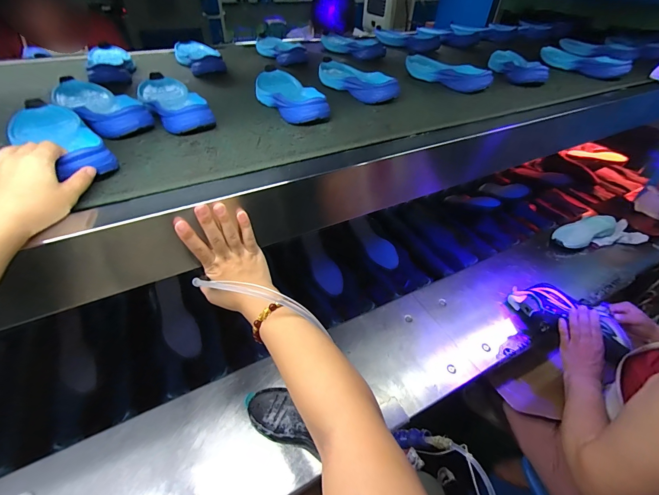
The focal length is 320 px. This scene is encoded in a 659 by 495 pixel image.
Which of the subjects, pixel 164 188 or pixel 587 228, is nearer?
pixel 164 188

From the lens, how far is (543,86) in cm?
76.8

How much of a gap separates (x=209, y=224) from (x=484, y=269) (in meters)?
0.798

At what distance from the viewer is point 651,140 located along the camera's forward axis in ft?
3.611

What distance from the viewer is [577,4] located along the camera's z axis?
1196 millimetres

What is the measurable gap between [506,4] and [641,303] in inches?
51.83

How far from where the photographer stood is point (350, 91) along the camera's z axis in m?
0.665

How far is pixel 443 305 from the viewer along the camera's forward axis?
2.591ft

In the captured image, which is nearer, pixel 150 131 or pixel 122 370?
pixel 150 131

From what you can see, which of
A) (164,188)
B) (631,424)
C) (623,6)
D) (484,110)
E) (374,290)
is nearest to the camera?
(164,188)

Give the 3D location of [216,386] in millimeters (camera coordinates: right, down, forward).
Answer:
(-222, 273, 622)

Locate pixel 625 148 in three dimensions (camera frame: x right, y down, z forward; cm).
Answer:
(117.4, -39.2, 125.4)

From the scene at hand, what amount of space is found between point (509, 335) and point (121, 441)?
822 mm

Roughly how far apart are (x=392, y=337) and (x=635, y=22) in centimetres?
137.5

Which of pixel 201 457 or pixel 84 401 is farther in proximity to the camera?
pixel 84 401

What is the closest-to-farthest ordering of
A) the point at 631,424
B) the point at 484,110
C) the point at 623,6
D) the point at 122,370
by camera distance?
the point at 631,424 < the point at 484,110 < the point at 122,370 < the point at 623,6

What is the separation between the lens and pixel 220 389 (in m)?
0.617

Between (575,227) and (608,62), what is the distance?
45.4cm

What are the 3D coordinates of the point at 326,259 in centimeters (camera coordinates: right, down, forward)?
(-0.9, 3.5, 89.5)

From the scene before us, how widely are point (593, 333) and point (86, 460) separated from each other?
96.8 centimetres

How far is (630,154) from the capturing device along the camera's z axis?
1237mm

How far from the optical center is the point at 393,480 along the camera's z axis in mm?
204

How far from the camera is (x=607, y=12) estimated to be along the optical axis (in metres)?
1.108
